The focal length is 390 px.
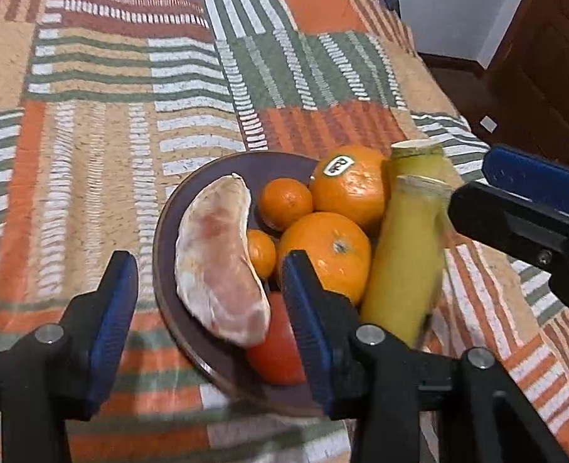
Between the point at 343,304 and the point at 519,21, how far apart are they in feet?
7.412

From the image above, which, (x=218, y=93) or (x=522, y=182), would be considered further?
(x=218, y=93)

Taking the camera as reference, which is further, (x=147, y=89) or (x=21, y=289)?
(x=147, y=89)

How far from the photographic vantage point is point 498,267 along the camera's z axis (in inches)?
12.72

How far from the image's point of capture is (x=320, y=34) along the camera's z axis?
0.433m

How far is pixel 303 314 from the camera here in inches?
3.82

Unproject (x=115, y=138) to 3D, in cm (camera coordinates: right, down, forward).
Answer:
(-13.6, -7.3, 28.3)

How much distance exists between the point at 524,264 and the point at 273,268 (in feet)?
0.904

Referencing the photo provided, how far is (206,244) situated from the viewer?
0.209 m

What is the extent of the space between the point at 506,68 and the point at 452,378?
7.545ft

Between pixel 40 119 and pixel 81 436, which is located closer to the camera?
pixel 81 436

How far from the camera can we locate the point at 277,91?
1.191 feet

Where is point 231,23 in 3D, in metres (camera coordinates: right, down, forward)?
(-0.058, -0.249, 0.414)

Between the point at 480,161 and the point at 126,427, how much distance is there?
0.423 meters

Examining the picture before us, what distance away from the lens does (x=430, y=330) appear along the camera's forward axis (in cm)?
26.0

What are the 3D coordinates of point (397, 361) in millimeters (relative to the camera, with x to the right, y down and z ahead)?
(25, 28, 77)

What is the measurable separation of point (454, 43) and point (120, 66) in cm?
203.3

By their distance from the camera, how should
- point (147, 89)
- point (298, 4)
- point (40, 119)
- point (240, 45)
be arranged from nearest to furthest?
point (40, 119)
point (147, 89)
point (240, 45)
point (298, 4)

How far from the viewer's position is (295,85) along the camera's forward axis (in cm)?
37.6

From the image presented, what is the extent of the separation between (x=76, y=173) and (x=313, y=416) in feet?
0.748

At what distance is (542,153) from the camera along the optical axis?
1689mm

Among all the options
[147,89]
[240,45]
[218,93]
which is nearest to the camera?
[147,89]

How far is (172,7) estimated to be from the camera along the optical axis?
38.6 centimetres
